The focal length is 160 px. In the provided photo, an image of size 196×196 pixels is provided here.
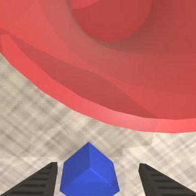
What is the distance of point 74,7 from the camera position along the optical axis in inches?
3.89

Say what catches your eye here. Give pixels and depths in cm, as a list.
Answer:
- block [89, 174]: 11.1 cm

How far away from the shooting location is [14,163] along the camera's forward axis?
139 mm

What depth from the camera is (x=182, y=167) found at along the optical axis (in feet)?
0.509

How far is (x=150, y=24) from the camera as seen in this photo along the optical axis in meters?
0.097

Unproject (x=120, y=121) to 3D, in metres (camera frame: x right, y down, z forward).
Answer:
(0.004, 0.005, 0.032)

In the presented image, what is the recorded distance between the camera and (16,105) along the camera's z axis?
0.397 feet

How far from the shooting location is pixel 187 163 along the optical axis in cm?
15.4

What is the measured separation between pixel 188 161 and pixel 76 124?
10.5 centimetres

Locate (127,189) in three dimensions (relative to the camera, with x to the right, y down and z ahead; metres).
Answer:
(0.027, 0.087, 0.160)

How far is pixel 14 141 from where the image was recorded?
0.131 m

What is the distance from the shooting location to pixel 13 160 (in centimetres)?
13.8
